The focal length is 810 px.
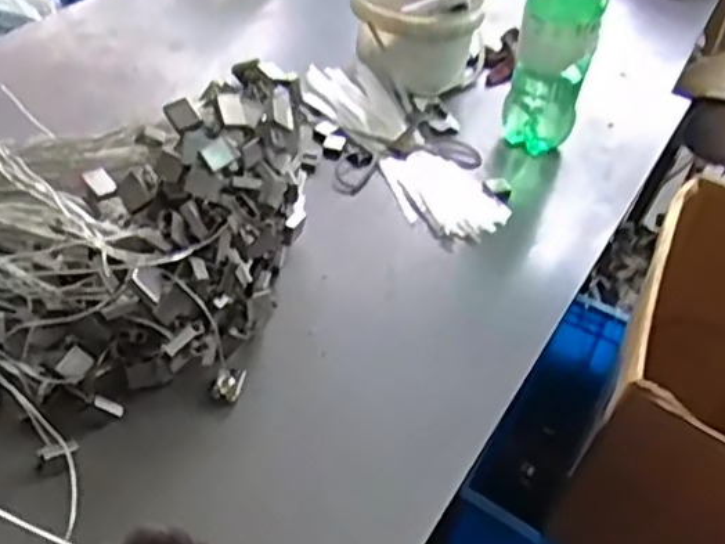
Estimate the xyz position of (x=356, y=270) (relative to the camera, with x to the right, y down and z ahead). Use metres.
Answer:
(-0.007, -0.002, 0.959)

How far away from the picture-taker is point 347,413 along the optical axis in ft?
2.788

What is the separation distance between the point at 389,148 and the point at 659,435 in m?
0.554

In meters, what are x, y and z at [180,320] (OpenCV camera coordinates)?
(-0.175, 0.047, 0.776)

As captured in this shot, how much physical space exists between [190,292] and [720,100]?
139.8 centimetres

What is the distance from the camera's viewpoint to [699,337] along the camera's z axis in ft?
4.230

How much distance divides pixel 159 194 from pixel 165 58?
70.2cm

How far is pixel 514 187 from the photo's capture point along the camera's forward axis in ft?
3.701

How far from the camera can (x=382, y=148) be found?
1176 mm

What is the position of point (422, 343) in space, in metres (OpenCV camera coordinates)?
(0.067, 0.080, 0.901)

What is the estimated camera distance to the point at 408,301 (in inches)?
37.15

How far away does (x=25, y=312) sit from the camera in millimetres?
805

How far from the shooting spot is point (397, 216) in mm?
1056

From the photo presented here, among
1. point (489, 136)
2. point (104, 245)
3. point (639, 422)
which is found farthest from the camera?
point (489, 136)

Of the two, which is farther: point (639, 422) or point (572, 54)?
point (572, 54)

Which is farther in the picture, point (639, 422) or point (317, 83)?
point (317, 83)

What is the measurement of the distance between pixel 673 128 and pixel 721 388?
1.505ft

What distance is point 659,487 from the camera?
91.5 cm

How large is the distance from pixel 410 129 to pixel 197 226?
556 mm

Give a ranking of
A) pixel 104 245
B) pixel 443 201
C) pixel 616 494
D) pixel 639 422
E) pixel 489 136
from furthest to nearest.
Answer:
pixel 489 136 → pixel 443 201 → pixel 616 494 → pixel 639 422 → pixel 104 245

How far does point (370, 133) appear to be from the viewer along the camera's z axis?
1206mm

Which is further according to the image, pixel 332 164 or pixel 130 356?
pixel 332 164

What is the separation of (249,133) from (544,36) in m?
0.485
